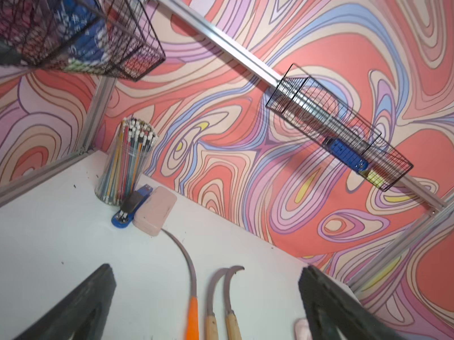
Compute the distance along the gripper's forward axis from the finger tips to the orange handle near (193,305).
Something like 0.146 m.
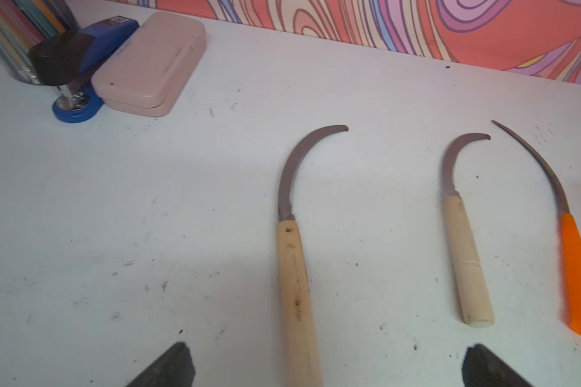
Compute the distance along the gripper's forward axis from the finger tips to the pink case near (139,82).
Something like 0.253 m.
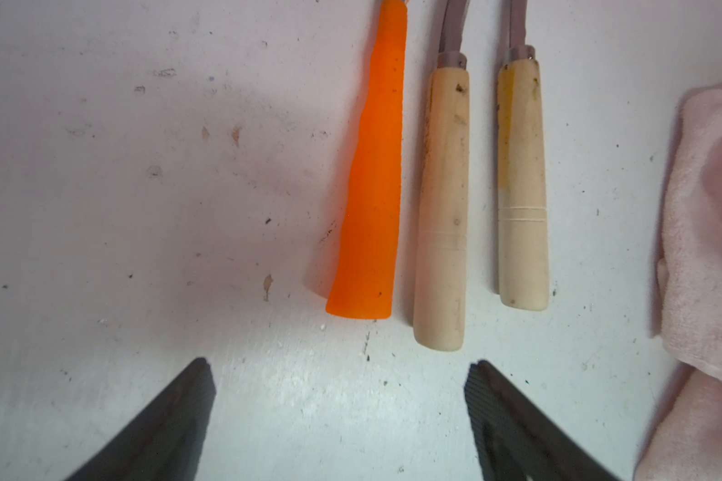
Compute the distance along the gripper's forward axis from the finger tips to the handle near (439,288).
Something like 0.047 m.
